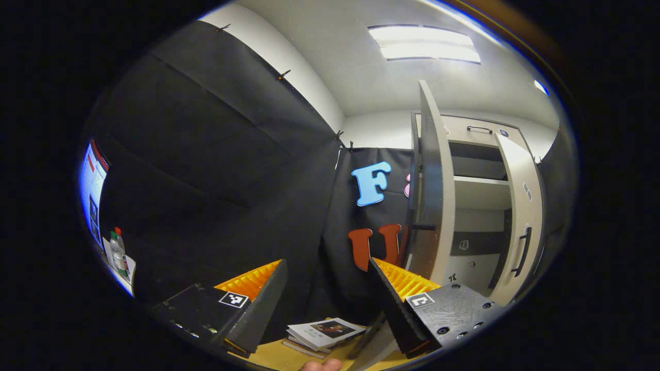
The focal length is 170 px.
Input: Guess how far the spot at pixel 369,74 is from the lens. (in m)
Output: 1.360 m
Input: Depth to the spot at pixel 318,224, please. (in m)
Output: 0.978 m
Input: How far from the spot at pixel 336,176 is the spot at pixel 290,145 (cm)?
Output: 45.8 cm
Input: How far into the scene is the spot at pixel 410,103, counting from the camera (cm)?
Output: 168.5 cm
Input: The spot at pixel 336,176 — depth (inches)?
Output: 44.9 in
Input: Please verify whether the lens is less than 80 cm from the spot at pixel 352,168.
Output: nope
